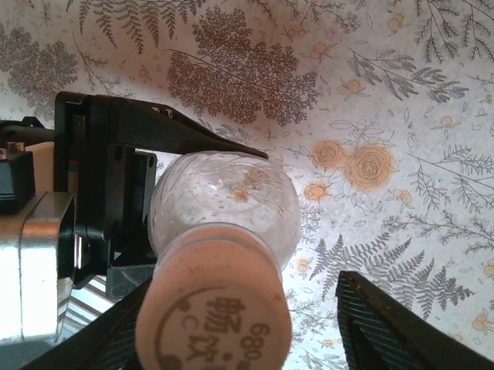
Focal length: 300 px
> Is the target, the bottle at 224,204, left or right of where the fingers are?
Left.
> Would the hand remain short of the bottle at 224,204 following a 2 centimetres forward move along its axis? (yes/no)
Yes.
